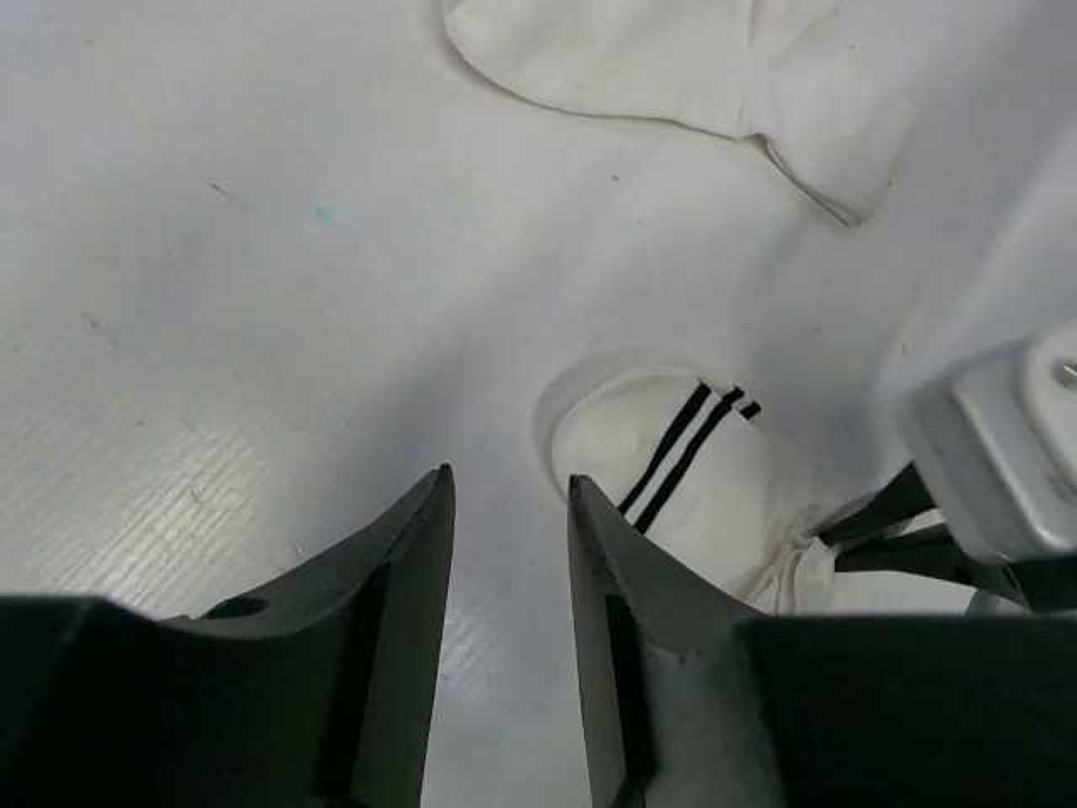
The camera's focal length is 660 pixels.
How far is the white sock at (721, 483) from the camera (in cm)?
28.3
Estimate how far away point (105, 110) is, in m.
0.231
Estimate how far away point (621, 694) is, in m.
0.062
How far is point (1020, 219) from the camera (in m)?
0.387
